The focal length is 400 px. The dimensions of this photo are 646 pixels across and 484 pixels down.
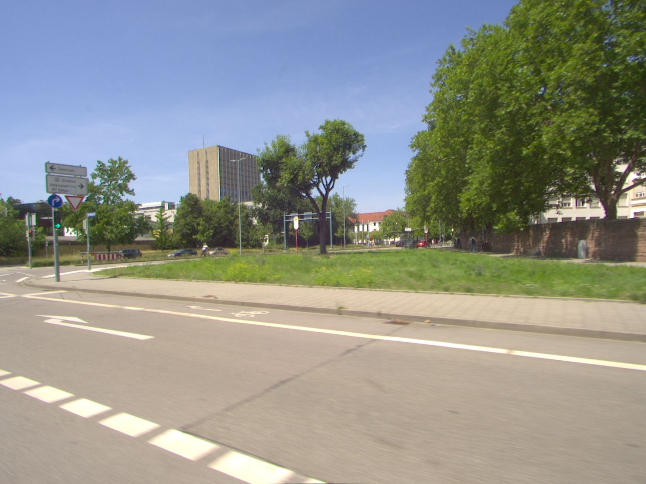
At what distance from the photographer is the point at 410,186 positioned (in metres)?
52.4

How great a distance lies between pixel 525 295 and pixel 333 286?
548 centimetres

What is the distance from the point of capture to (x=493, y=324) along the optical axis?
7469 millimetres

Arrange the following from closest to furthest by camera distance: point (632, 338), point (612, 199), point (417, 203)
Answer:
1. point (632, 338)
2. point (612, 199)
3. point (417, 203)

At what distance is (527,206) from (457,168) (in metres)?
8.23

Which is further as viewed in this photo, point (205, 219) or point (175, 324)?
point (205, 219)

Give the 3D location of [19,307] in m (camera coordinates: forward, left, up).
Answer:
(10.84, 8.41, -1.75)

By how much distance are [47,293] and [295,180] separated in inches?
761

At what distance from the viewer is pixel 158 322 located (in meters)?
8.46

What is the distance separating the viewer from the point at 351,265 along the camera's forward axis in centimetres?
2091

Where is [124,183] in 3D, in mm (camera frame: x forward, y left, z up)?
(60753, 30572, 8628)

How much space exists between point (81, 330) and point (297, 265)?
13.1 metres

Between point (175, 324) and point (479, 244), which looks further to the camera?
point (479, 244)

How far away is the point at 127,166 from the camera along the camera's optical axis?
6117 cm

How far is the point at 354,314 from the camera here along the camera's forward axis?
8.97 metres

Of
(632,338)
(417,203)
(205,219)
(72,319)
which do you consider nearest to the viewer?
(632,338)

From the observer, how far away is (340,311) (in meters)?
9.16

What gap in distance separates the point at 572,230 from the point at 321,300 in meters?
22.8

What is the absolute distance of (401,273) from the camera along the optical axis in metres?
16.7

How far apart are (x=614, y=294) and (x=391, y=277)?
7.26 m

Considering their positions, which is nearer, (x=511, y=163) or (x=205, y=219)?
(x=511, y=163)

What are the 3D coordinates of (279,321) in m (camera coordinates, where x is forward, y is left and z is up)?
(8.52, 0.95, -1.65)

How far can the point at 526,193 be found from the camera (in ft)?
105
